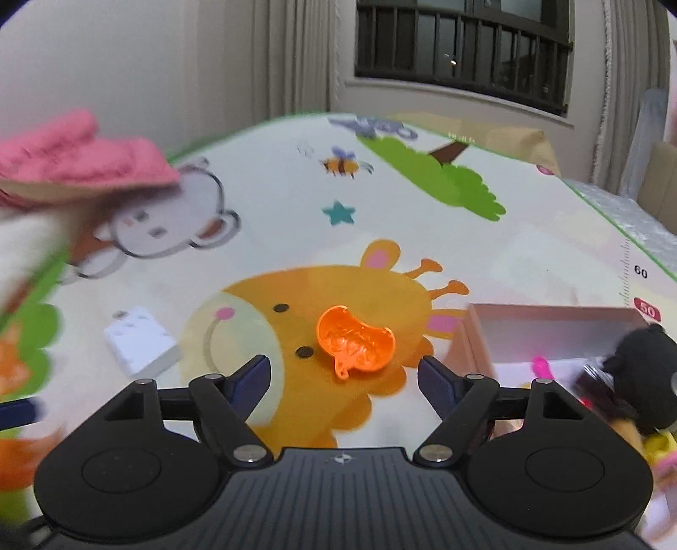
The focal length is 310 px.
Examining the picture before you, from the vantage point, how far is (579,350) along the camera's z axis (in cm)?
23.1

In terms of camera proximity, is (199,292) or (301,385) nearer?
(301,385)

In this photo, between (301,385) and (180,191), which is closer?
(301,385)

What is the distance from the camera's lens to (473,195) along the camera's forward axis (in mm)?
490

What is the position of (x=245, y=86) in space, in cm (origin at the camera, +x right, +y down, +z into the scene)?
(-58.9, -118.8, 154.8)

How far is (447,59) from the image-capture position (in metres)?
1.506

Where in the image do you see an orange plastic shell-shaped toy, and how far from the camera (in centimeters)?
[354,343], 23.8 centimeters

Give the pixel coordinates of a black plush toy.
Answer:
(645, 368)

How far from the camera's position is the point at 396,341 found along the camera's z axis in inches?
10.49

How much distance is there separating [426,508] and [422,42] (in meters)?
2.150

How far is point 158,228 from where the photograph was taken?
0.357 m

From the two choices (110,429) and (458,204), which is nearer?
(110,429)

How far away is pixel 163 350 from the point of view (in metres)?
0.222

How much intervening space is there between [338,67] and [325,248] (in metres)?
1.744

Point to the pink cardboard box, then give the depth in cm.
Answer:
(550, 324), 21.3 cm

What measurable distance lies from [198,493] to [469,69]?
2170mm

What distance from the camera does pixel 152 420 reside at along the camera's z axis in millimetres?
60

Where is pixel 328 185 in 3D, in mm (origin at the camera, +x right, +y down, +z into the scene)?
(-21, -145, 443)

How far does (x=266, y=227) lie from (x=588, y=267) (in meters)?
0.469

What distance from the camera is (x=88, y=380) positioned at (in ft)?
0.666
